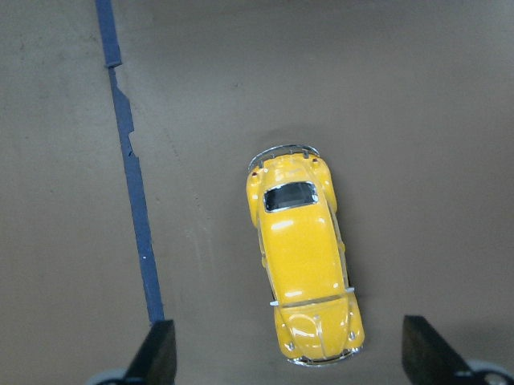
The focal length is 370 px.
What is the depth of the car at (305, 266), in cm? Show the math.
True span ~ 12.2 cm
Edges: (279, 146), (327, 362)
Span in the image = sqrt((327 - 279)**2 + (362 - 146)**2) = 221 px
Distance from the camera = focal length * true span / span in the image = 370 * 12.2 / 221 = 20.4 cm
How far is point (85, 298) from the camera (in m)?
0.240
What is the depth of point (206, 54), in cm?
22.2
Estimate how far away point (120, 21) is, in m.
0.227
